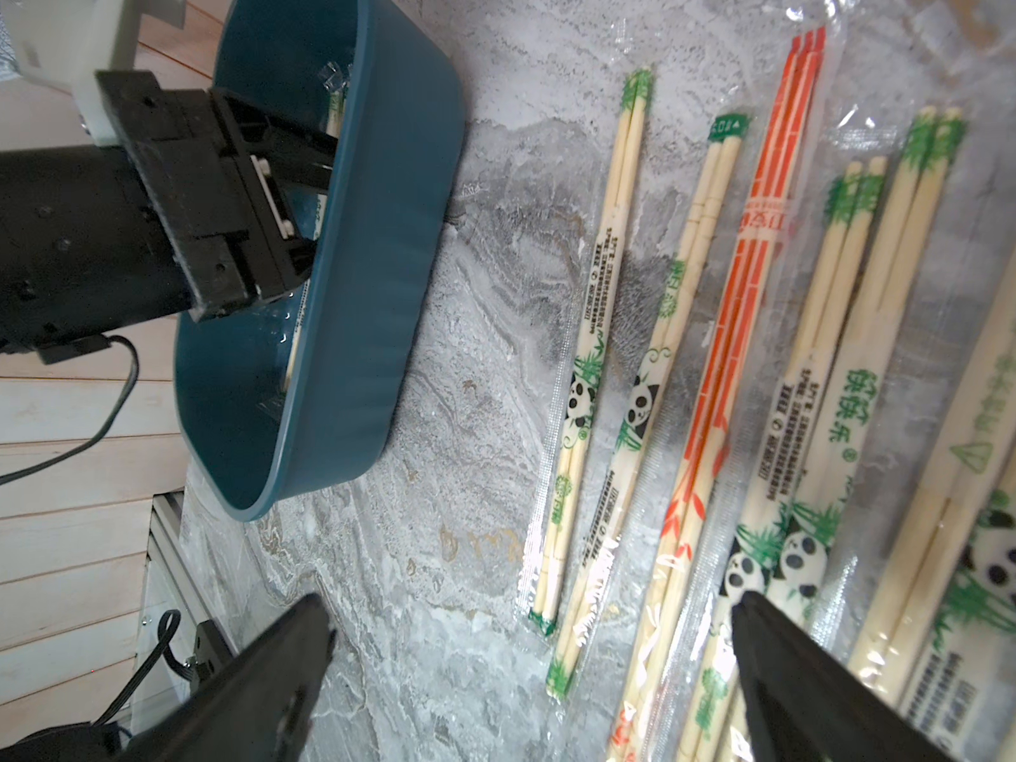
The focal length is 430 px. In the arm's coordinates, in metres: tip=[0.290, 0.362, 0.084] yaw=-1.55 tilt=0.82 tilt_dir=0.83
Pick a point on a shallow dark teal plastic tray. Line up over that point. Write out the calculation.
Shallow dark teal plastic tray: at (319, 427)
Spot straight below the gripper: (654, 544)
Error right in the image ≈ -0.135 m
Error up in the image ≈ 0.034 m
Image right, in the arm's axes = (cos(yaw), sin(yaw)) = (cos(-1.55), sin(-1.55)) = (0.021, -1.000)
Image up, in the arm's axes = (-sin(yaw), cos(yaw)) = (1.000, 0.021)
Move = error right × image right + error up × image up = -0.135 × (0.021, -1.000) + 0.034 × (1.000, 0.021) = (0.031, 0.136) m
Goal = tip + move = (0.290, 0.362) + (0.031, 0.136) = (0.321, 0.498) m
Length of the move = √(0.031² + 0.136²) = 0.139 m
Lined up before moving (within 0.02 m)? 0.139 ≥ 0.02, so no
